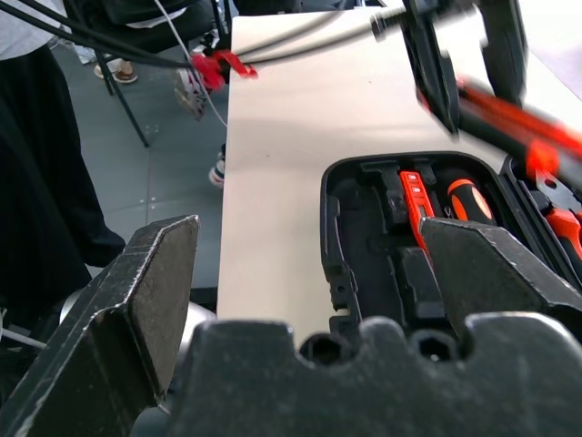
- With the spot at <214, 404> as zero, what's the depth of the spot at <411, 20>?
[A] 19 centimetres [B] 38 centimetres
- A
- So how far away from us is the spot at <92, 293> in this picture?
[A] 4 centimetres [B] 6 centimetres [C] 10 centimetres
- B
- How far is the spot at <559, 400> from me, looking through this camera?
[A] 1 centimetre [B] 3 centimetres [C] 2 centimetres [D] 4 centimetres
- D
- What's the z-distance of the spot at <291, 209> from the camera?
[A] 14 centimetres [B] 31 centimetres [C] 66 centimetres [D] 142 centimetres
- B
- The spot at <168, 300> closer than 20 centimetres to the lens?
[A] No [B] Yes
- B
